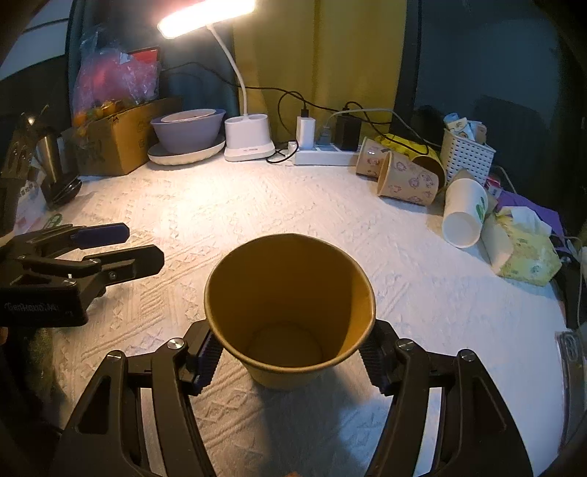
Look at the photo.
- Along the viewing direction, how far away is the white textured tablecloth at <257, 213> (cm)? Return JSON.
- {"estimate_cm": 26.6}
- How far from the camera would you say the brown paper cup at <290, 312> is (cm)? Return JSON.
- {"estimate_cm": 13.9}
- I'd like to know how much farther pixel <405, 279> is than pixel <170, 377> from where the camera is. [cm] Return JSON.
- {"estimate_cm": 13.5}
- Checking: how far is pixel <345, 174> from my camera right now (cm)? Return JSON.
- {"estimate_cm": 37.1}
- So which is further, pixel <207, 424> or pixel <320, 68>? Return JSON.
- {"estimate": "pixel <320, 68>"}
- Depth reading at pixel <175, 179> (cm)? Return JSON.
- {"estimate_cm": 33.1}
- Next, the distance between pixel <175, 179> and pixel <170, 377>. [cm] Return JSON.
- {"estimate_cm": 34.8}
- Pixel <293, 385> — depth (cm)? Return JSON.
- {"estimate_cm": 9.5}
